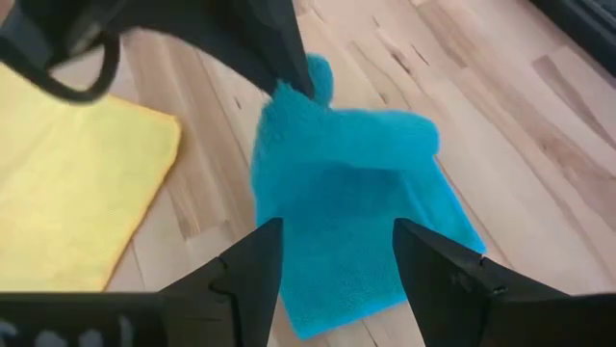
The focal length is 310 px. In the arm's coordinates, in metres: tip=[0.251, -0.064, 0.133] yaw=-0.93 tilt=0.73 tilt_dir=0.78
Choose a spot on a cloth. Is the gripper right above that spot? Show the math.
Cloth: at (347, 174)
Going straight down, the gripper lands at: (346, 265)
Error right in the image: about 0.005 m
Error up in the image: about 0.070 m
Image right, in the arm's axes = (cos(yaw), sin(yaw)) = (cos(-0.93), sin(-0.93)) = (0.598, -0.802)
Image up, in the arm's axes = (-sin(yaw), cos(yaw)) = (0.802, 0.598)
Move = error right * image right + error up * image up = 0.005 * (0.598, -0.802) + 0.070 * (0.802, 0.598) = (0.059, 0.038) m
Goal = tip + move = (0.251, -0.064) + (0.059, 0.038) = (0.310, -0.026) m
Length of the move = sqrt(0.059^2 + 0.038^2) = 0.070 m
Lined up (within 0.02 m)? 0.070 >= 0.02, so no
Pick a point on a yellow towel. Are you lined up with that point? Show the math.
Yellow towel: at (89, 154)
Going straight down, the gripper lands at: (346, 265)
Error right in the image: about -0.254 m
Error up in the image: about 0.111 m
Image right, in the arm's axes = (cos(yaw), sin(yaw)) = (cos(-0.93), sin(-0.93)) = (0.598, -0.802)
Image up, in the arm's axes = (-sin(yaw), cos(yaw)) = (0.802, 0.598)
Move = error right * image right + error up * image up = -0.254 * (0.598, -0.802) + 0.111 * (0.802, 0.598) = (-0.063, 0.270) m
Goal = tip + move = (0.251, -0.064) + (-0.063, 0.270) = (0.188, 0.206) m
Length of the move = sqrt((-0.063)^2 + 0.270^2) = 0.277 m
Lined up (within 0.02 m)? 0.277 >= 0.02, so no
